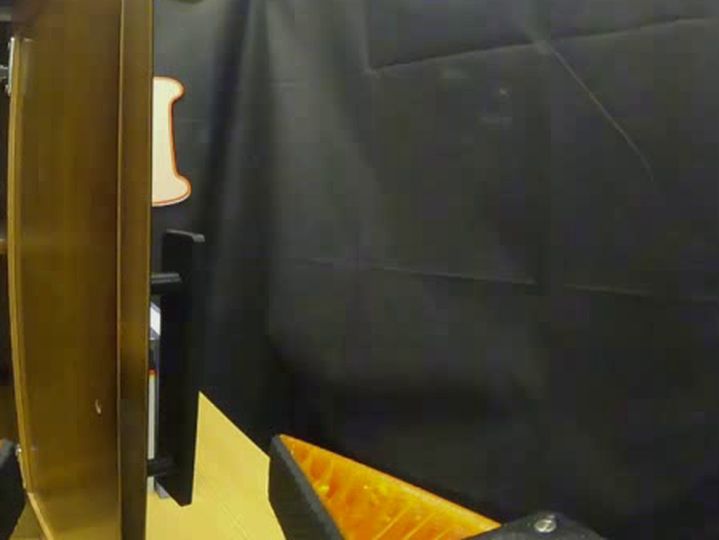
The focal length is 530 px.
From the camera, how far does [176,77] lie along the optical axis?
110.1 centimetres

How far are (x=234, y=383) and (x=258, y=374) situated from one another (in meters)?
0.10

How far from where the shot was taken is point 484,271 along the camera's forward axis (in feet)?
2.56

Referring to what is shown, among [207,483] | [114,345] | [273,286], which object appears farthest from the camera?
[273,286]

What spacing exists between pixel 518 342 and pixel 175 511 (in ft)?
1.73

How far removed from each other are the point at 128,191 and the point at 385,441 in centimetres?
81.9

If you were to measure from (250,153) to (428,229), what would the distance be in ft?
1.74

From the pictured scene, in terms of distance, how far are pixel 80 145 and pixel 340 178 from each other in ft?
2.57

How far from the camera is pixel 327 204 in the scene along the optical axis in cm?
95.5

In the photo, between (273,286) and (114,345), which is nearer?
(114,345)

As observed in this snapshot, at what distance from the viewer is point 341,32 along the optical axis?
93.9 cm

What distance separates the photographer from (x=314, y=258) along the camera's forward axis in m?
0.97

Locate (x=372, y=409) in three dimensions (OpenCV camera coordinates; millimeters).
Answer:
(37, 271, 882)

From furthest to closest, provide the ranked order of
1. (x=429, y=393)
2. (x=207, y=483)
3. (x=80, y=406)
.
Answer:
1. (x=429, y=393)
2. (x=207, y=483)
3. (x=80, y=406)

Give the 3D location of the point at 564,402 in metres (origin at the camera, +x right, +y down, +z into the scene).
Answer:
(0.320, 0.216, 0.700)

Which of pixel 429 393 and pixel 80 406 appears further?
pixel 429 393

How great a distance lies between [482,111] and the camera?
0.77m

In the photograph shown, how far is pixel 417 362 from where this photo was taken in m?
0.84

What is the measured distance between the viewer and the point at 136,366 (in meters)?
0.15

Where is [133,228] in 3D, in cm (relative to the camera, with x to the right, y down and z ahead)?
(-6.8, -1.4, 14.4)

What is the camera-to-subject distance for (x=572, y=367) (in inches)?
27.48

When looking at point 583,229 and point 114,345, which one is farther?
point 583,229

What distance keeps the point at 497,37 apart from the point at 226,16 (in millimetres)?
757
